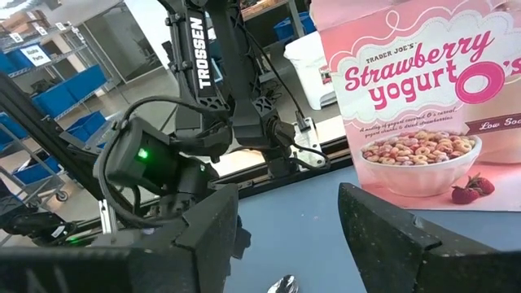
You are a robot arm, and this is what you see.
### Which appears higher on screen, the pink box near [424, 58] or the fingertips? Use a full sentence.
The pink box near [424, 58] is higher in the shot.

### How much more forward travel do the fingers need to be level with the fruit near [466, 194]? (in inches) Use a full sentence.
The fruit near [466, 194] lies ahead of the gripper tips, along the gripper axis, by 7.1 inches.

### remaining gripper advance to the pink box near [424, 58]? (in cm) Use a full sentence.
Along where the gripper points, the separation between its tips and the pink box near [424, 58] is 16.4 centimeters.

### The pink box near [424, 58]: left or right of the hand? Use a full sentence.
In this image, the pink box near [424, 58] sits on the gripper's right.

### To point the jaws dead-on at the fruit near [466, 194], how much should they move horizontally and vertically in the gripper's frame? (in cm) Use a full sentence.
In the gripper's own frame, pointing the fingers straight at the fruit near [466, 194] calls for a shift of 23.8 centimeters right and 10.9 centimeters down.

